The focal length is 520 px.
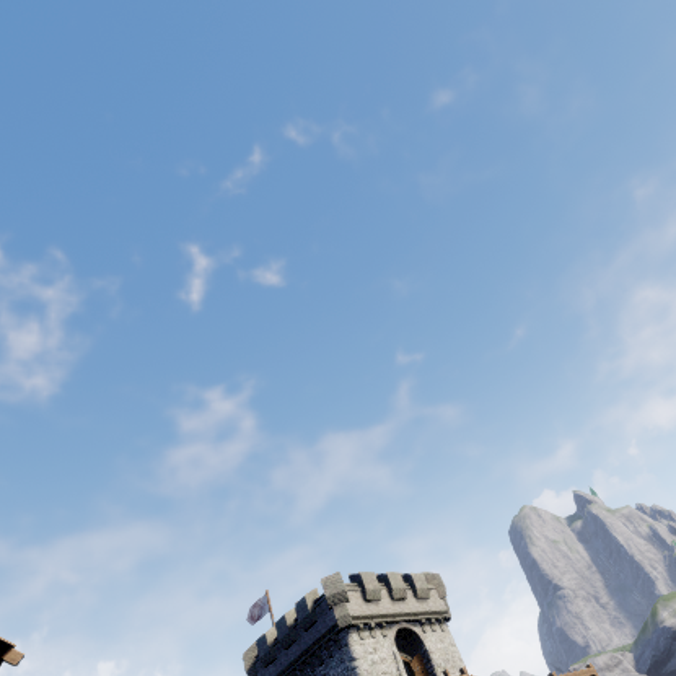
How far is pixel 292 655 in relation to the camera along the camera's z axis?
3432cm

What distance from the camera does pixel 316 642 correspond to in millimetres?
33013

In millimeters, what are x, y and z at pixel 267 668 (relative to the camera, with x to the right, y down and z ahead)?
(-4694, 23657, 35806)

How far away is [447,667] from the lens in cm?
3428

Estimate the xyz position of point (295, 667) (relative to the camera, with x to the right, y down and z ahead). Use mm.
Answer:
(-2622, 22328, 33881)

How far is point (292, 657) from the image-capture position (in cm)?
3425

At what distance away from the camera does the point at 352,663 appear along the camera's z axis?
30800 mm

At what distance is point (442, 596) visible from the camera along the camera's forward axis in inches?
1509

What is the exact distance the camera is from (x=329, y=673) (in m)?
32.0

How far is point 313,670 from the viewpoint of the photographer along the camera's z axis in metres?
32.9

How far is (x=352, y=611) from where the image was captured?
107ft
